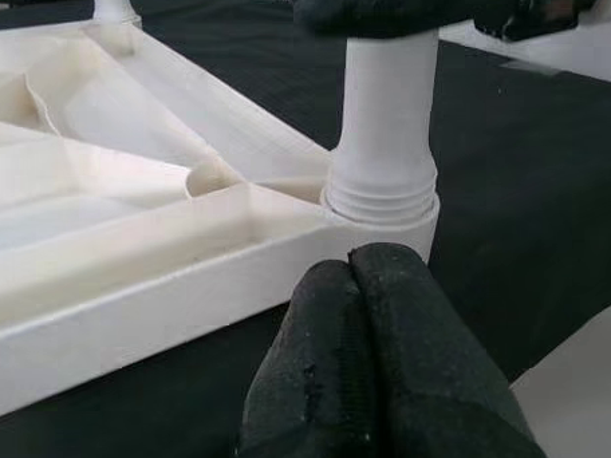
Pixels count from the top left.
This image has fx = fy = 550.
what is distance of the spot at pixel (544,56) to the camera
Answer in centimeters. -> around 58.8cm
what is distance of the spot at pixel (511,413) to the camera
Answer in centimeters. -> around 6.2cm
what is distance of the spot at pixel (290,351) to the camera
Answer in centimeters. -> around 7.1cm
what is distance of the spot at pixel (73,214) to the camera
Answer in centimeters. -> around 31.4cm
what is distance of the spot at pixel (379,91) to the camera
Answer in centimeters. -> around 23.1cm
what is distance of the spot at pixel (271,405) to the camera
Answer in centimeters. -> around 6.5cm
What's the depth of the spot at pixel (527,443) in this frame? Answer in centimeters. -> around 6.0cm
